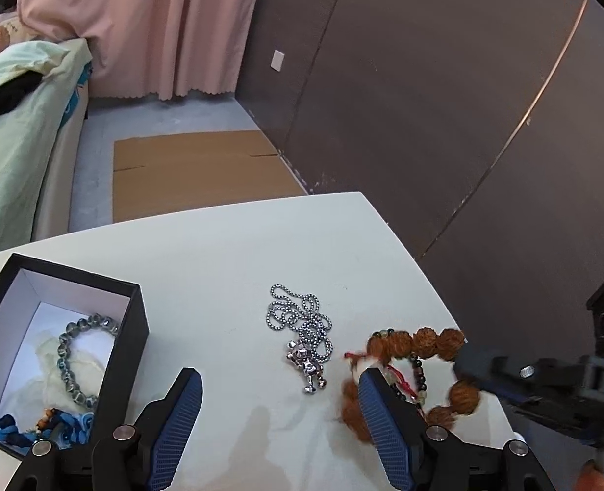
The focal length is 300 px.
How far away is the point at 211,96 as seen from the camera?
1.49 metres

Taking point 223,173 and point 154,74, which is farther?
point 154,74

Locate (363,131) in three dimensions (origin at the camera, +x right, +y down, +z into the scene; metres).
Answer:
(0.174, -0.323, 0.797)

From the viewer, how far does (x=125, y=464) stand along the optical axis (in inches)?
2.00

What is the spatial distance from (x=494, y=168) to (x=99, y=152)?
125.5 cm

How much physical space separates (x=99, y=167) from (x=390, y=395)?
1.15 metres

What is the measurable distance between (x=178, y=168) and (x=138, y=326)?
953 mm

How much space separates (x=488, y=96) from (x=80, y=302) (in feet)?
2.30

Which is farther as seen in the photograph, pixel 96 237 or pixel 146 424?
pixel 96 237

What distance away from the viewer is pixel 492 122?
1.572ft

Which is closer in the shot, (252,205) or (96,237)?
(96,237)

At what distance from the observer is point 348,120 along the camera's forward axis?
33.05 inches

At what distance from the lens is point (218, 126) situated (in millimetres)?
1271

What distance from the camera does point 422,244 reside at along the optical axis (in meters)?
0.69

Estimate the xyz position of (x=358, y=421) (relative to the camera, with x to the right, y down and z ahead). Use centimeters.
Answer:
(3.9, 11.1, 16.8)

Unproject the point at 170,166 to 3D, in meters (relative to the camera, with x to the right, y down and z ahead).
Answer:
(-0.460, -0.297, 0.985)

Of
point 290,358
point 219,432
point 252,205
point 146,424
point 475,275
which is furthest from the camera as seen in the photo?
point 475,275

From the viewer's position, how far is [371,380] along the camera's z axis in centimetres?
9.5

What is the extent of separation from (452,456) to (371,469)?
0.14 m

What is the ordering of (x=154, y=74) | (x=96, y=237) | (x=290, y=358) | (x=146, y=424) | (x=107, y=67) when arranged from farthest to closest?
(x=154, y=74) → (x=107, y=67) → (x=96, y=237) → (x=290, y=358) → (x=146, y=424)

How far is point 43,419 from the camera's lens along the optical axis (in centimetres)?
10.2

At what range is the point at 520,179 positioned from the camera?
45.3 centimetres

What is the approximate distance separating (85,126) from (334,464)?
1530mm
